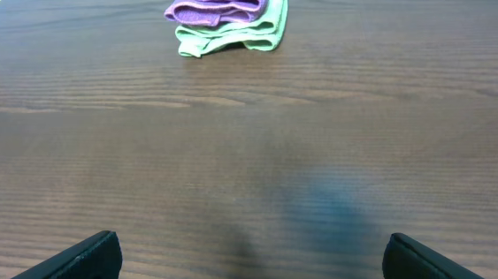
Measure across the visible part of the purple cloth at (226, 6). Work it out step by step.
Real size ≈ 11.4 cm
Edges: (171, 6), (265, 6)
Size in pixels = 265 - 171 = 94 px
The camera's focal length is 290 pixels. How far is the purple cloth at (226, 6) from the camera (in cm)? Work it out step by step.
Depth = focal length · real size / size in pixels = 290 · 11.4 / 94 = 35.2 cm
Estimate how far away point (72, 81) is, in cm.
36.9
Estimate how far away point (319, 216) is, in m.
0.224
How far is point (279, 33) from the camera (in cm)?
37.4
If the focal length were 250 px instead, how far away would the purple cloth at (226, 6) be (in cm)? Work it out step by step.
Depth = focal length · real size / size in pixels = 250 · 11.4 / 94 = 30.3 cm
